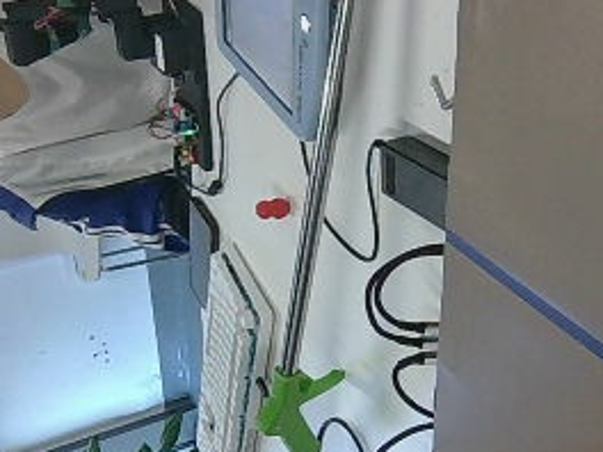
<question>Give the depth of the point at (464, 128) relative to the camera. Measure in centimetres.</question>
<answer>around 67.0 centimetres</answer>
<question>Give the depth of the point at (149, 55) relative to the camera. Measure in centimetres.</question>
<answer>around 125.2 centimetres</answer>
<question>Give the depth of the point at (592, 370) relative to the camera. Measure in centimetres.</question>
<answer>around 61.1 centimetres</answer>
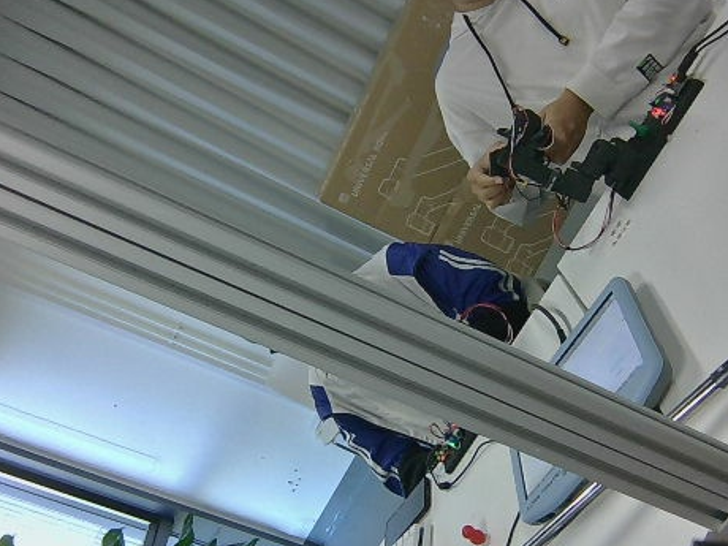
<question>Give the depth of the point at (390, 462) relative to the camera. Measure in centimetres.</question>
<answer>around 169.0 centimetres</answer>
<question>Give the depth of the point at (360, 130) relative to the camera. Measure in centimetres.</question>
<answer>around 288.3 centimetres</answer>
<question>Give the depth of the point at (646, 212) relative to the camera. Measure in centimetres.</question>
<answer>around 103.3 centimetres</answer>
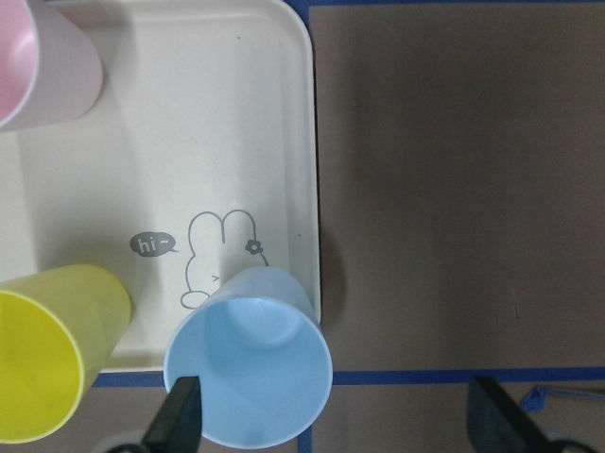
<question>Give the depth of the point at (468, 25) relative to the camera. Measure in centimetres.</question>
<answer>around 25.1 centimetres</answer>
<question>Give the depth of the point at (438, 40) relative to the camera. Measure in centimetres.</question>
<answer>around 25.3 centimetres</answer>
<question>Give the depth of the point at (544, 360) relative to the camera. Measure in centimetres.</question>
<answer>around 29.2 centimetres</answer>
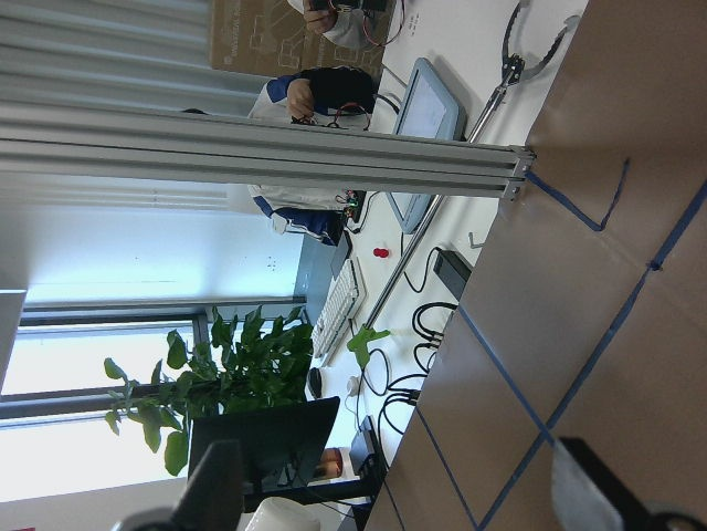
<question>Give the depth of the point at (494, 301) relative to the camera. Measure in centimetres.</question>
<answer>around 72.1 centimetres</answer>
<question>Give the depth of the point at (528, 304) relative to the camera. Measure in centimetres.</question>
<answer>around 65.5 centimetres</answer>
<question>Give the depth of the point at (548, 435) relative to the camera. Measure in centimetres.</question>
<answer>around 62.5 centimetres</answer>
